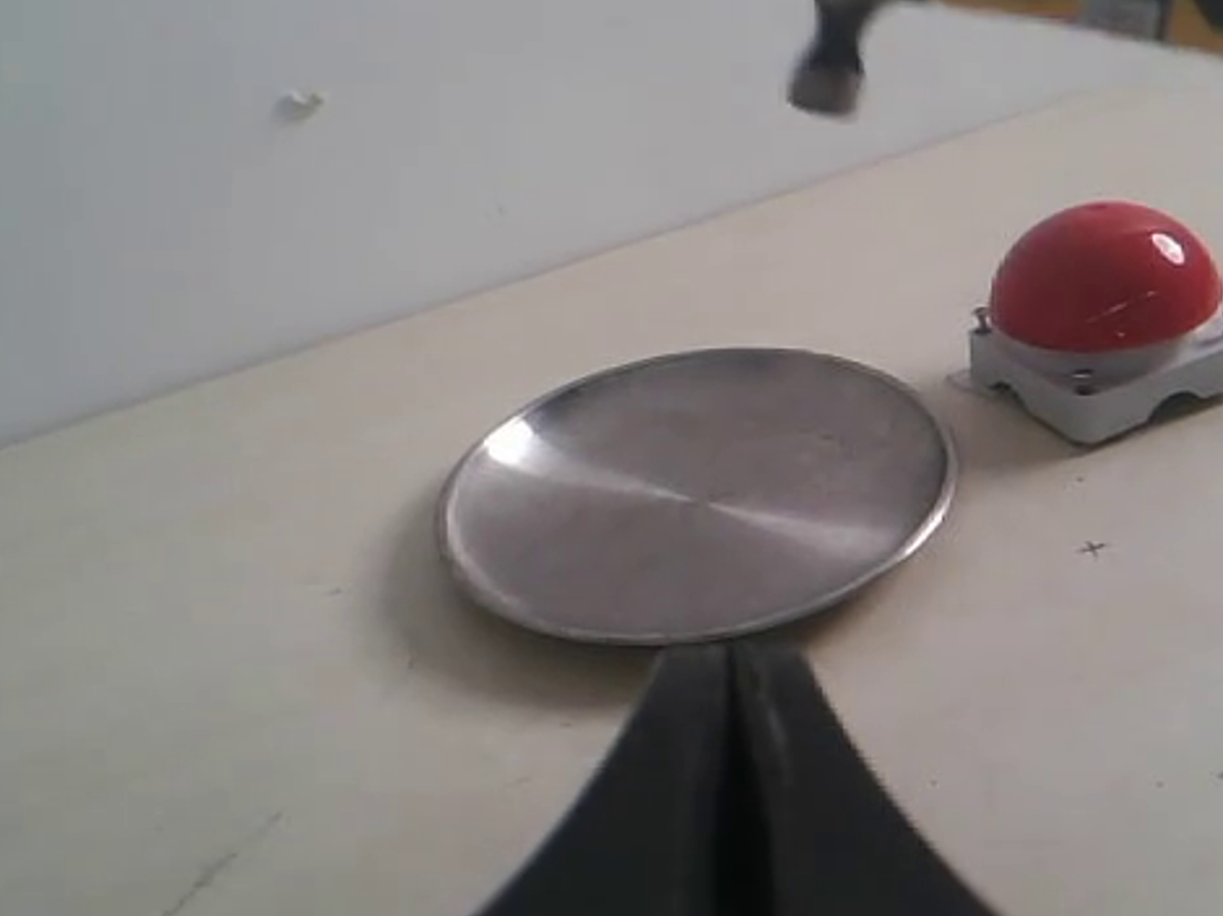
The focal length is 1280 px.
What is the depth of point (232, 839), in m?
0.394
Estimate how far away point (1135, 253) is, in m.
0.510
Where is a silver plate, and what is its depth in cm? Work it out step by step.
Pixel: (706, 495)
Endpoints: (444, 538), (952, 453)
Apparent size = √((952 - 444)² + (538 - 453)²) = 515 px
True size ≈ 19.8 cm
Depth = focal length · true size / apparent size = 1280 · 19.8 / 515 = 49.2 cm
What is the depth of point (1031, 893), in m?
0.337
